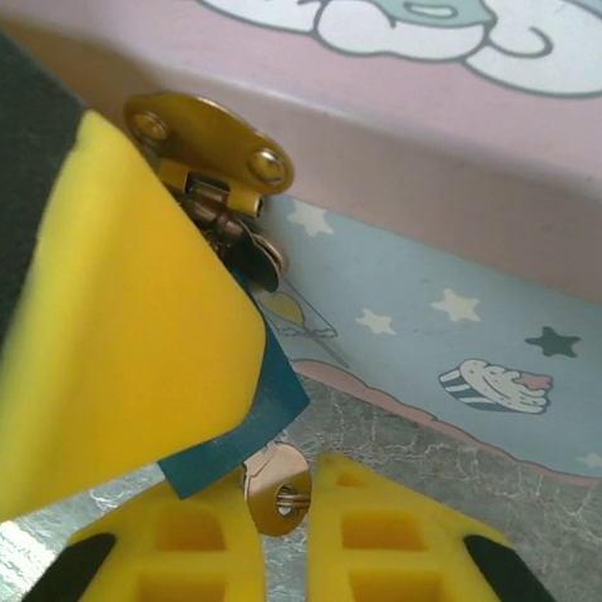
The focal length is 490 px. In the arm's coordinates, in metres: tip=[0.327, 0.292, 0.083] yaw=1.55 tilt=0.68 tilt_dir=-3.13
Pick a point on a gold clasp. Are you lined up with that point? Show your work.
Gold clasp: pixel (211, 144)
Spot straight below the gripper: (295, 452)
Offset right in the picture ≈ -0.009 m
Offset up in the picture ≈ 0.044 m
Picture right, in the arm's axes = (cos(yaw), sin(yaw)) = (cos(1.55), sin(1.55)) = (0.021, 1.000)
Picture up, in the arm's axes = (-sin(yaw), cos(yaw)) = (-1.000, 0.021)
Move = offset right · picture right + offset up · picture up = -0.009 · (0.021, 1.000) + 0.044 · (-1.000, 0.021) = (-0.044, -0.008) m
Goal = tip + move = (0.327, 0.292) + (-0.044, -0.008) = (0.283, 0.284) m
Length of the move = √((-0.044)² + (-0.008)²) = 0.045 m
Lined up (within 0.02 m)? 0.045 ≥ 0.02, so no
